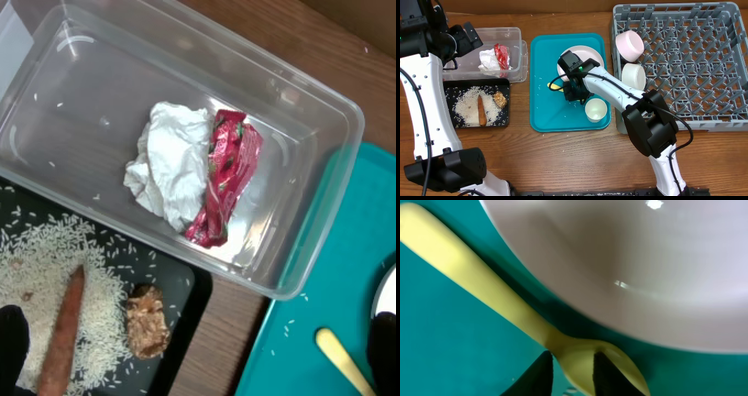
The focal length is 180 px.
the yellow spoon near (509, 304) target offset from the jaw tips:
left: 3.4 centimetres, up: 2.9 centimetres, forward: 1.2 centimetres
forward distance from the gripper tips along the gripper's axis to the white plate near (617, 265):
0.9 centimetres
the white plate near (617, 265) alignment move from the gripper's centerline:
right: 2.1 centimetres, up: 5.0 centimetres
